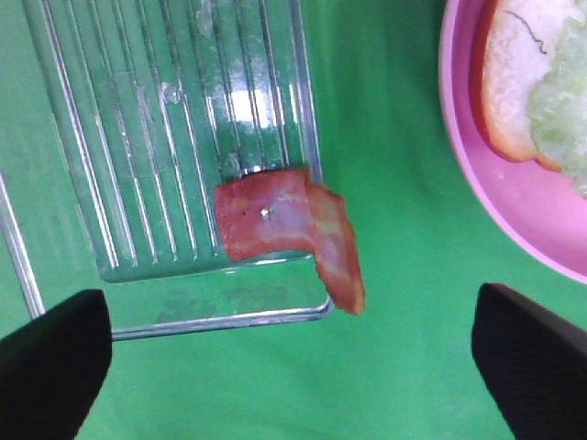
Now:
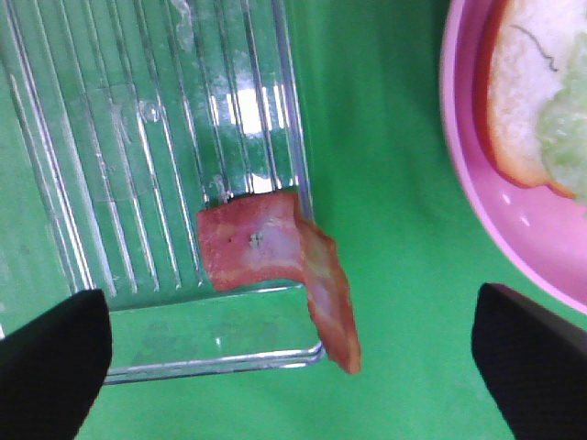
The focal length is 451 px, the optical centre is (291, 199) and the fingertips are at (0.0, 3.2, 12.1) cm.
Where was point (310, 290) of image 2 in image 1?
[319, 250]
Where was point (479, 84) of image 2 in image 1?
[475, 66]
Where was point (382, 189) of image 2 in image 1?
[385, 167]
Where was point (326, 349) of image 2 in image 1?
[334, 300]
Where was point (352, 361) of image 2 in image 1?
[357, 302]
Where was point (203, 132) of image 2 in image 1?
[219, 112]
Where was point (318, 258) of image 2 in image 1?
[328, 216]
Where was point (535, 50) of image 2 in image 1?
[526, 34]
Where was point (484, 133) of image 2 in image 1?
[479, 111]
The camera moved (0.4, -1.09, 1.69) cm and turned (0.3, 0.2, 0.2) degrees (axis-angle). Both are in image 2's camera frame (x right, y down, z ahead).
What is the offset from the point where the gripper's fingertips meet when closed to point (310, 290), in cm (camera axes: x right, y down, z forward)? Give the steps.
Same point in image 1: (319, 250)
Lens distortion: small
Without the rotation = (319, 250) rotated by (-0.3, -0.2, -0.2) degrees = (318, 252)
Disparity in y = 252 - 290 = -38 px
Pixels from centre = 252 - 199 = 53 px
Depth = (focal length · move down - pixels from centre · move ahead) / disparity = (451 · (-1.09) - 53 · 1.69) / (-38) = (-491.59 - 89.57) / (-38) = -581.16 / (-38) = 15.3 cm
Right of the camera = (x - centre x) · depth / focal length = (310 - 291) · 15.3 / 451 = 0.6 cm
Down from the camera = (y - centre y) · depth / focal length = (290 - 199) · 15.3 / 451 = 3.1 cm
Offset = (right, down, depth) - fingertips = (0.6, 3.1, 15.3) - (0.0, 3.2, 12.1) = (0.6, -0.1, 3.2) cm
Would closing now pinch that exact spot? no
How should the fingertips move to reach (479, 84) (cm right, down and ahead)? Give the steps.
Same point in image 1: (475, 66)
Lens distortion: small
Without the rotation = (475, 66) rotated by (-0.3, -0.2, -0.2) degrees = (472, 68)
Disparity in y = 68 - 84 = -16 px
Pixels from centre = 68 - 199 = -131 px
Depth = (focal length · move down - pixels from centre · move ahead) / disparity = (451 · (-1.09) - (-131) · 1.69) / (-16) = (-491.59 - (-221.39)) / (-16) = -270.2 / (-16) = 16.9 cm
Right of the camera = (x - centre x) · depth / focal length = (479 - 291) · 16.9 / 451 = 7.0 cm
Down from the camera = (y - centre y) · depth / focal length = (84 - 199) · 16.9 / 451 = -4.3 cm
Offset = (right, down, depth) - fingertips = (7.0, -4.3, 16.9) - (0.0, 3.2, 12.1) = (7.0, -7.5, 4.8) cm
Would closing now pinch that exact spot? no
